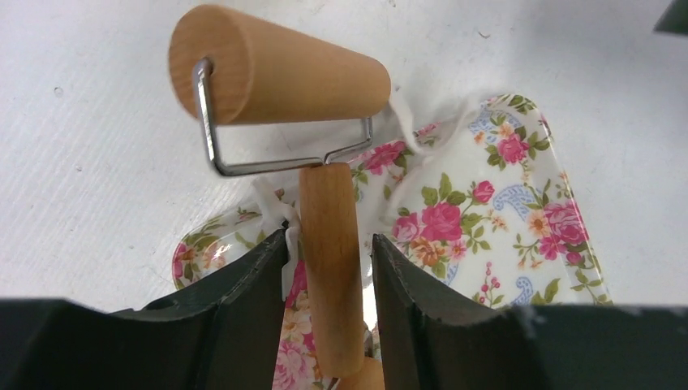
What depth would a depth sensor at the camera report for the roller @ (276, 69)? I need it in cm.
Around 9.3 centimeters.

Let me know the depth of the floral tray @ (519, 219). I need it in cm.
Looks like 21.0 centimeters.

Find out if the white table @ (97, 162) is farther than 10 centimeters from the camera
Yes.

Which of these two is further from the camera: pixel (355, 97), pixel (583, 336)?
That would be pixel (355, 97).

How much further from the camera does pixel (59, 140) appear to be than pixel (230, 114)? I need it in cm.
Looks like 7.9 centimeters.

